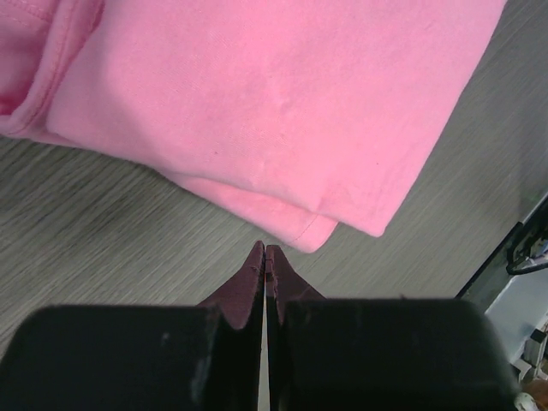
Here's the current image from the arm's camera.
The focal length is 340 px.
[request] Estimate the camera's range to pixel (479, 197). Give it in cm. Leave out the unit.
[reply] 36.9
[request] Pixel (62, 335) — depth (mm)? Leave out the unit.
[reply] 32
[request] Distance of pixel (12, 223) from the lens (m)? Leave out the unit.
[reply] 0.131
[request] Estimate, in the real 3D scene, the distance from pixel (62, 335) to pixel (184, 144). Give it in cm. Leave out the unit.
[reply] 9.7
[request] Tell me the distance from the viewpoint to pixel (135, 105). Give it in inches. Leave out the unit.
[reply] 4.2
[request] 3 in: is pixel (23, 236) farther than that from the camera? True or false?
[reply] True
